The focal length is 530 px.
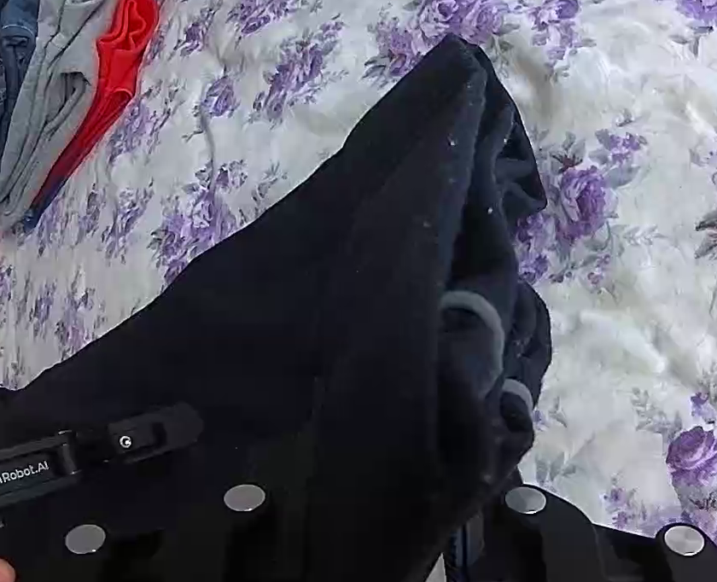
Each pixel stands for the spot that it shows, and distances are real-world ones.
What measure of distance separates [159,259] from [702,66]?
271mm

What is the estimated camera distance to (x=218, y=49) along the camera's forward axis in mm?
318

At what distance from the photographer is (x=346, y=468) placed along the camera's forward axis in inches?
3.43

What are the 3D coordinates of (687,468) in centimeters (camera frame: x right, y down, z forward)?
(7.9, 4.4, 10.5)

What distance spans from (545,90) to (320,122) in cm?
10.5

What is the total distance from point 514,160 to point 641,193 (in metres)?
0.04

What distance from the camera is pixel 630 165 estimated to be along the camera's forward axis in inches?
5.29

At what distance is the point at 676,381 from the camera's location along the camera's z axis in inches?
4.45

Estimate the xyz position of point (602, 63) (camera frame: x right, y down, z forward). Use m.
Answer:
(0.079, -0.074, 0.147)

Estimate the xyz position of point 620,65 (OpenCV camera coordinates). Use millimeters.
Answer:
(84, -72, 143)

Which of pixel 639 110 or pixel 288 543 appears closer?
pixel 288 543

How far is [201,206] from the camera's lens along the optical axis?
0.27 metres

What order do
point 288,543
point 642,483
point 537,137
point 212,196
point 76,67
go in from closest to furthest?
point 288,543
point 642,483
point 537,137
point 212,196
point 76,67

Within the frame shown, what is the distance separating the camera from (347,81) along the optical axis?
0.732ft

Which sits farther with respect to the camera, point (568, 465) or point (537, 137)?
point (537, 137)

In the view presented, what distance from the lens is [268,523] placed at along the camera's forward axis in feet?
0.25

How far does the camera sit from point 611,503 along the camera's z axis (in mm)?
115

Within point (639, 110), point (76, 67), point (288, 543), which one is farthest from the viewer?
point (76, 67)

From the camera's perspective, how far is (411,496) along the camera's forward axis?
81 millimetres

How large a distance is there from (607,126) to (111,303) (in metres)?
0.29

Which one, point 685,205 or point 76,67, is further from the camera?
point 76,67

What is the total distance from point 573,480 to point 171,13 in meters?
0.47

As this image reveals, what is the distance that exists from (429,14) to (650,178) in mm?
126
